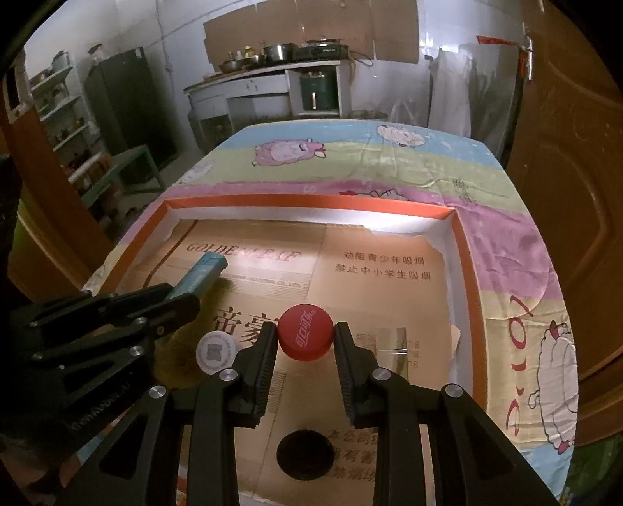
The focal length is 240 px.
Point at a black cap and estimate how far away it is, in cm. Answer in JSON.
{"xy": [306, 454], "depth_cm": 9.7}
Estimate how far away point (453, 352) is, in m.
0.126
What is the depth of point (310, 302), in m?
0.163
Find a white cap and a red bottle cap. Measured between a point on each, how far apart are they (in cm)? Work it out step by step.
White cap: pixel (216, 352), depth: about 13.4 cm
Red bottle cap: pixel (306, 337), depth: about 11.5 cm
Gap across the image: about 5.8 cm
Depth gap = 13.4 - 11.5 = 1.9 cm
Total distance = sqrt(gap across the image^2 + depth gap^2) = sqrt(5.8^2 + 1.9^2) = 6.1 cm
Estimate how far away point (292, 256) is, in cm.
19.5
